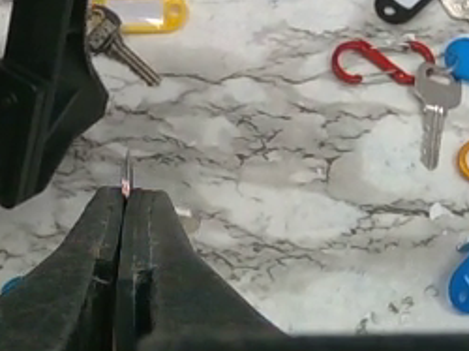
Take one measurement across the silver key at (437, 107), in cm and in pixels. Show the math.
True size ≈ 5.0 cm
Endpoints: (437, 64), (437, 162)
Size in the image = 162 − 64 = 98 px
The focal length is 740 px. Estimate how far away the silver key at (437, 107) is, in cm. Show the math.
Depth = focal length × true size ÷ size in the image = 740 × 5.0 ÷ 98 = 37.8 cm
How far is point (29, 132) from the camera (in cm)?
24.0
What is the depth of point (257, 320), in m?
0.084
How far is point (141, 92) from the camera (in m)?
0.368
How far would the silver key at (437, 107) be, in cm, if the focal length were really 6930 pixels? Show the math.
Depth = focal length × true size ÷ size in the image = 6930 × 5.0 ÷ 98 = 353.6 cm
